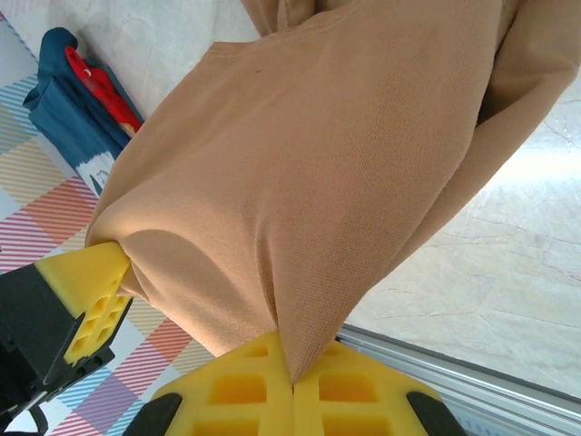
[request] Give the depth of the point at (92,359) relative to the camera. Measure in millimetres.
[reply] 217
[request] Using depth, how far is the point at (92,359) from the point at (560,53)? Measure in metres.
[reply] 0.283
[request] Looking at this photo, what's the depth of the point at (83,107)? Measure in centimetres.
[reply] 42.1
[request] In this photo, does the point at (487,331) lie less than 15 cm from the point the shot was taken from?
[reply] Nope.
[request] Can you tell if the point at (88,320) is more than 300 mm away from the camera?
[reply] Nope.
